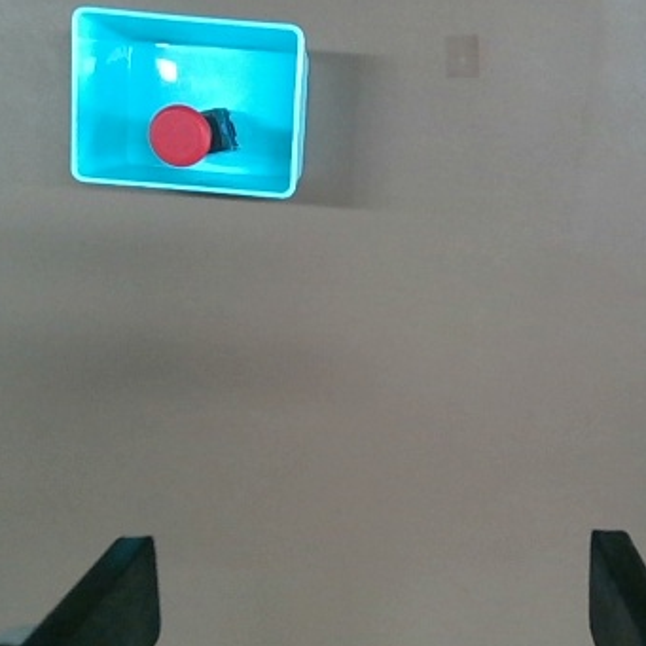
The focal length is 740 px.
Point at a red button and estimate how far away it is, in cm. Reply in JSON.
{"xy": [180, 133], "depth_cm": 46.2}
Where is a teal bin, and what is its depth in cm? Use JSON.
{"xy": [235, 103], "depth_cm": 53.7}
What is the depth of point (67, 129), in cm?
53.6
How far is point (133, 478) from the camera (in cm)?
58.6
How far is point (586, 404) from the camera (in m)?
0.579
